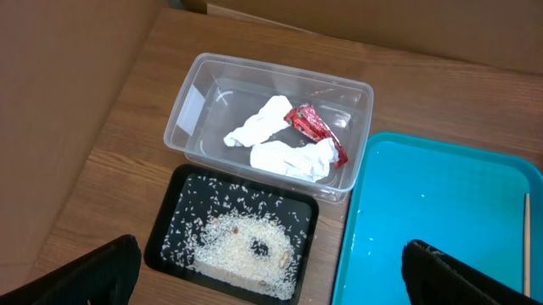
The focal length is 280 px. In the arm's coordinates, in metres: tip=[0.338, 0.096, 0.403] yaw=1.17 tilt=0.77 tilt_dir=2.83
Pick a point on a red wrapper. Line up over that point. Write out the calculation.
Red wrapper: at (302, 118)
Where the gripper would land: (290, 243)
Error right in the picture ≈ 0.024 m
Error up in the picture ≈ 0.220 m
Picture right, in the arm's axes = (cos(yaw), sin(yaw)) = (cos(1.17), sin(1.17)) = (0.390, 0.921)
Picture up, in the arm's axes = (-sin(yaw), cos(yaw)) = (-0.921, 0.390)
Move = error right · picture right + error up · picture up = 0.024 · (0.390, 0.921) + 0.220 · (-0.921, 0.390) = (-0.193, 0.108) m
Target = tip + move = (0.338, 0.096) + (-0.193, 0.108) = (0.145, 0.204) m
Length of the move = √((-0.193)² + 0.108²) = 0.221 m
Lined up already (within 0.02 m)? 0.221 ≥ 0.02, so no
